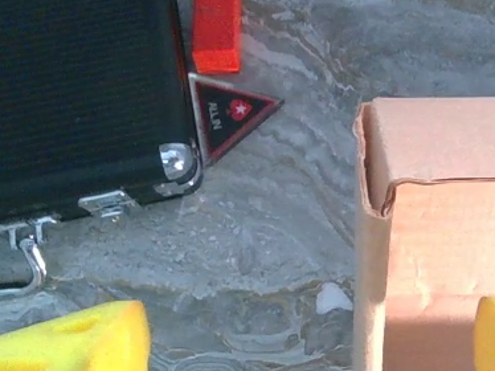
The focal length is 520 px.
If the small red block seen at x=217, y=23 were reflected across the gripper in the camera view, which side of the gripper would it end up on, left or right?
right
If a vertical line through the gripper splits the frame and I delete the piece holding the black-and-red triangle seen at x=226, y=114, is it the right or left piece that gets deleted?
left
